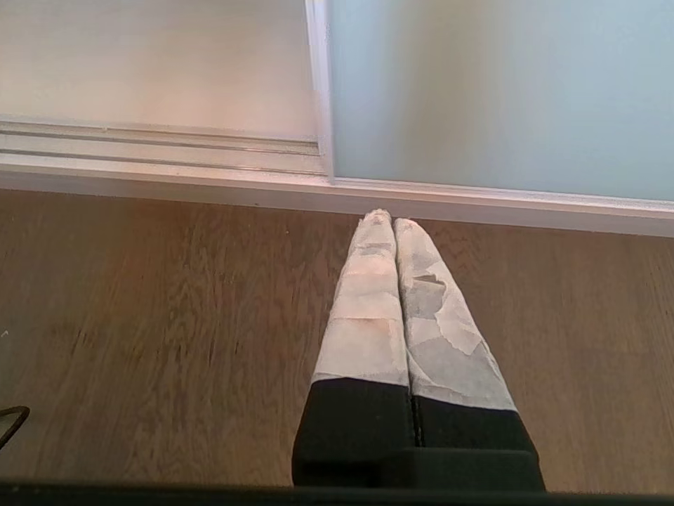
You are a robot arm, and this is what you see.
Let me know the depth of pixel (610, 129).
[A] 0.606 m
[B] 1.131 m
[A] 0.606 m
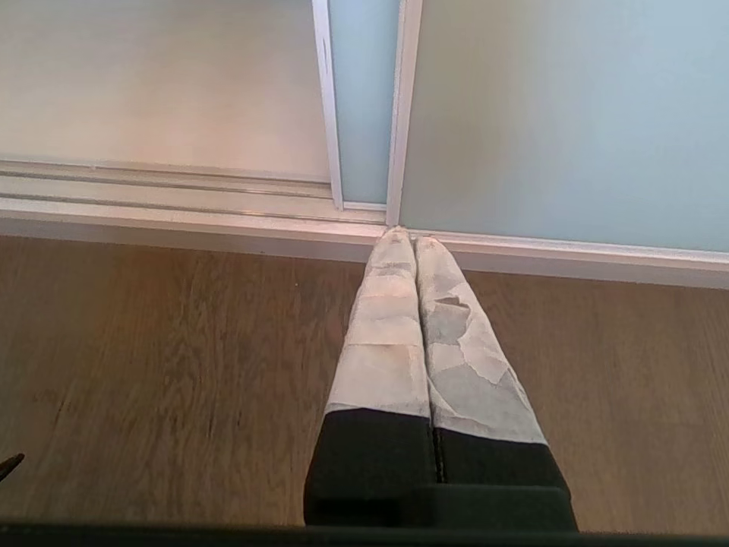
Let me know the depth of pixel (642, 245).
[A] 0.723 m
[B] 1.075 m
[A] 0.723 m
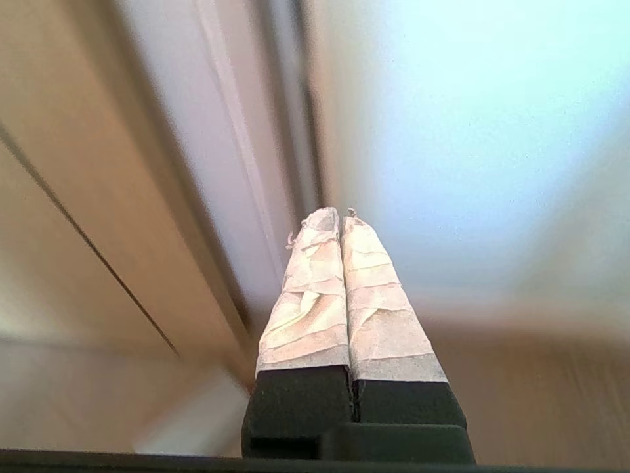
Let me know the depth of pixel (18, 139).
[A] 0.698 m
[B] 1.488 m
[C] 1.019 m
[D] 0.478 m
[D] 0.478 m
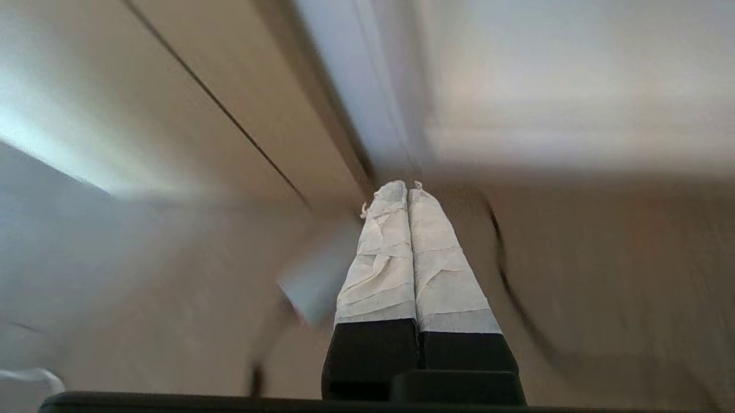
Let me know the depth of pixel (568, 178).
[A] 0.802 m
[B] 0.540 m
[A] 0.802 m
